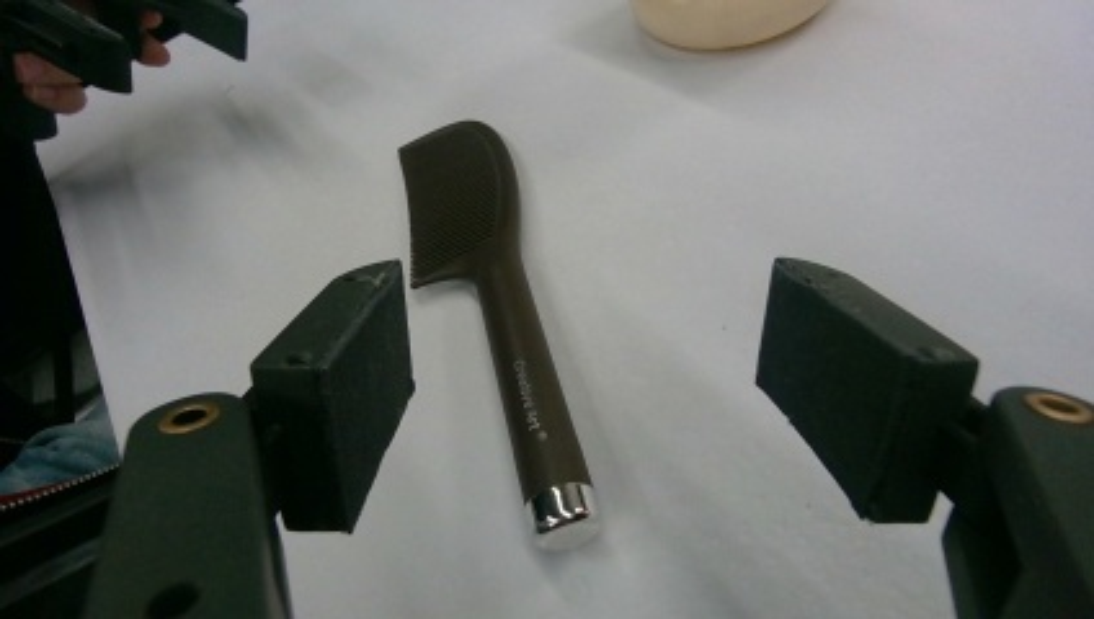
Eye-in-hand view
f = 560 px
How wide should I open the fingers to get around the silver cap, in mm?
15 mm.
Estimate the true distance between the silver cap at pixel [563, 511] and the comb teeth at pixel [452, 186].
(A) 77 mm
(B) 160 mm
(B) 160 mm
